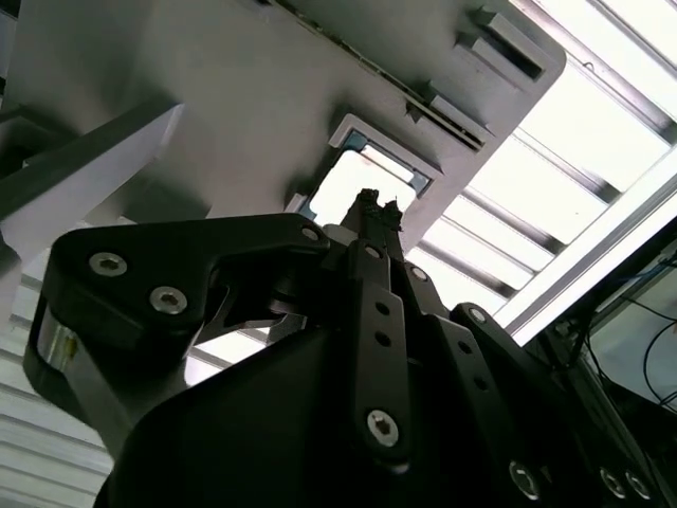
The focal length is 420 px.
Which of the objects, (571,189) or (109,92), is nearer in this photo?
(109,92)

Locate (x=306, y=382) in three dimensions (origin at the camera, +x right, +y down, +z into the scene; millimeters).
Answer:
(-5, 23, 75)

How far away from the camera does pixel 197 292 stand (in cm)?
7.9

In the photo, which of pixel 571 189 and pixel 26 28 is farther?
pixel 571 189

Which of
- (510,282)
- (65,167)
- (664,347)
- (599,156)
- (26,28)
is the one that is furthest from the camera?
(664,347)

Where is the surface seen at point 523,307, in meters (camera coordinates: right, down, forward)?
(0.121, 0.036, 0.271)

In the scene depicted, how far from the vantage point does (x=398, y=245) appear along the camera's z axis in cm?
14.4

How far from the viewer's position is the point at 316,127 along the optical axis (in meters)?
0.206

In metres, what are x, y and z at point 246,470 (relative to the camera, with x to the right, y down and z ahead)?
(-0.012, 0.030, 0.057)

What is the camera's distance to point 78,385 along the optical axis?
74 millimetres

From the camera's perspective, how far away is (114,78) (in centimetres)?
19.6

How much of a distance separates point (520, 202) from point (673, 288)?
1194 mm

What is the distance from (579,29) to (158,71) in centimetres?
19.3

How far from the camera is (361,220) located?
14.9cm

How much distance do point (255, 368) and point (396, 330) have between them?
0.031 meters

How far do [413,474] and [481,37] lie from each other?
0.161 meters

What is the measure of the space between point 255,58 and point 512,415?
177mm

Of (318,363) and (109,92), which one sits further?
(109,92)

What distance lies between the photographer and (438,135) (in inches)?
7.29

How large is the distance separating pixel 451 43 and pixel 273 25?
0.078 metres

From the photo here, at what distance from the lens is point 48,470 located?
38.4 cm

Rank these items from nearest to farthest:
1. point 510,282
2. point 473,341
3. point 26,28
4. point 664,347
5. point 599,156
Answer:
point 473,341 < point 26,28 < point 599,156 < point 510,282 < point 664,347

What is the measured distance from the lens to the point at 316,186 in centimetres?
21.2
